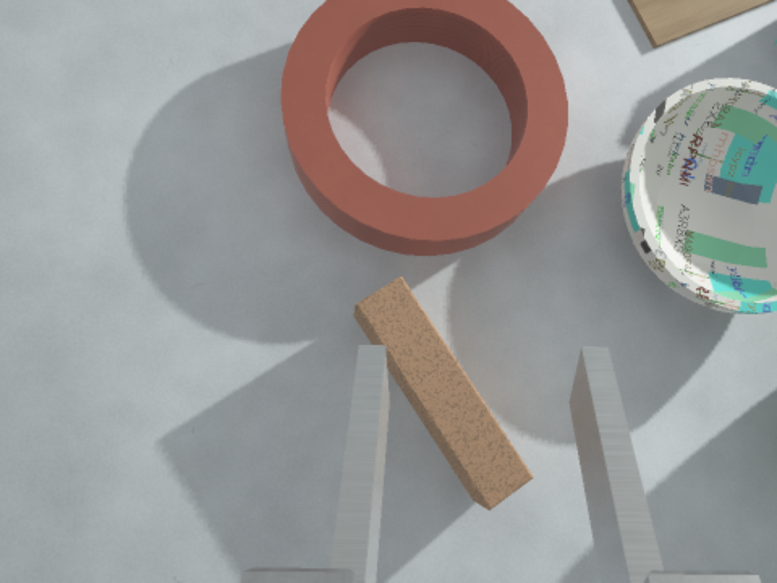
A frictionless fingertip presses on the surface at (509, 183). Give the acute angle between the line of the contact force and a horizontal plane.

90°

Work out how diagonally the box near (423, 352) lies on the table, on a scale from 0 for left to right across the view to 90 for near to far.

57°

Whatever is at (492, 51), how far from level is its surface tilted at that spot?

90°

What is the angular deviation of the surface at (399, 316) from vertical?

90°

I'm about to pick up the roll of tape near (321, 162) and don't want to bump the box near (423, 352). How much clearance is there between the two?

1.5cm

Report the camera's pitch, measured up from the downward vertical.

11°

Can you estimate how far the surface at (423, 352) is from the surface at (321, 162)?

7.7cm

